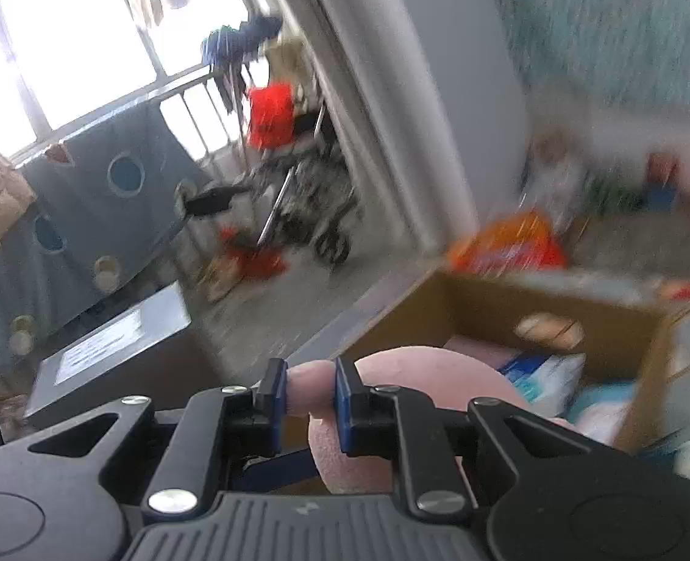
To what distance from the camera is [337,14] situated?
135.7 centimetres

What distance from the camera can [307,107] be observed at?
2.110 metres

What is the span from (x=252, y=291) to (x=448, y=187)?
103.6cm

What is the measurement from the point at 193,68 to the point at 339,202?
4.104 feet

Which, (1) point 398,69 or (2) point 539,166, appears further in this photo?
(2) point 539,166

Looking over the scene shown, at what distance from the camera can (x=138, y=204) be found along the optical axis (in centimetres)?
216.5

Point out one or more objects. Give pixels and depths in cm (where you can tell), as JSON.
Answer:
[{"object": "blue spotted blanket", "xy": [80, 230], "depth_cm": 199.1}, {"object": "big railed window", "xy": [14, 30]}, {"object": "cluttered grey floor", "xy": [275, 310], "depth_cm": 187.0}, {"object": "pale curtain", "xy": [397, 91], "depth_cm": 146.7}]

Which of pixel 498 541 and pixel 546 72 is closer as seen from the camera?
pixel 498 541

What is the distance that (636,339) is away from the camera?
0.351 m

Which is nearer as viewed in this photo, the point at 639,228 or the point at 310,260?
the point at 639,228

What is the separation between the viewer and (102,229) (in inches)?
81.38

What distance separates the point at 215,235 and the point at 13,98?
4.478 feet

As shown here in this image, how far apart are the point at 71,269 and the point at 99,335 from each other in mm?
917

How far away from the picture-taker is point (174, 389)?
1125 mm

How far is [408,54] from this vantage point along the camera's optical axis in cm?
134.3

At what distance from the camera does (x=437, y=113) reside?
141.2cm

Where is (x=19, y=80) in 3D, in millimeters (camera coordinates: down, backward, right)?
(-1042, -1781, -1681)

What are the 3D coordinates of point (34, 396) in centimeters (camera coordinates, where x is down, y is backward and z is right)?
(35.1, -109.1, -90.1)
